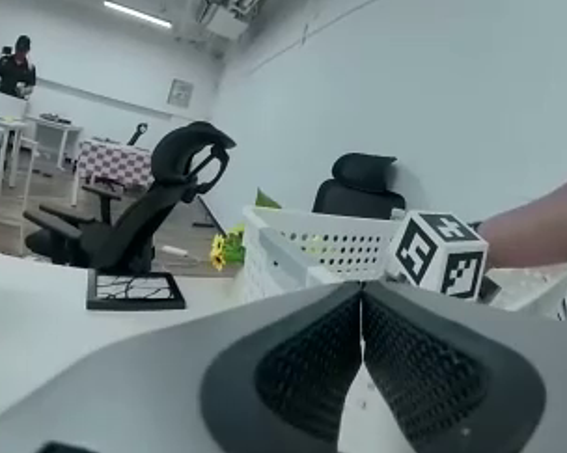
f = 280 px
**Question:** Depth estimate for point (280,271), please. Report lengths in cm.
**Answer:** Point (280,271) is at a depth of 23.2 centimetres.

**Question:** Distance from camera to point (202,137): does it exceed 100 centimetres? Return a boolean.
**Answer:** false

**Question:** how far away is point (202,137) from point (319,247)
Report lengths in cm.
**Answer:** The estimated distance from point (202,137) to point (319,247) is 41.7 centimetres.

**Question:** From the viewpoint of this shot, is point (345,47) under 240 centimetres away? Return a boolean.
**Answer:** true

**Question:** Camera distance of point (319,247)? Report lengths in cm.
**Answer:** Point (319,247) is at a depth of 37.5 centimetres.

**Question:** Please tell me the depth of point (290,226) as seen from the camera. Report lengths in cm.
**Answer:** From the lens, point (290,226) is about 34.7 centimetres away.

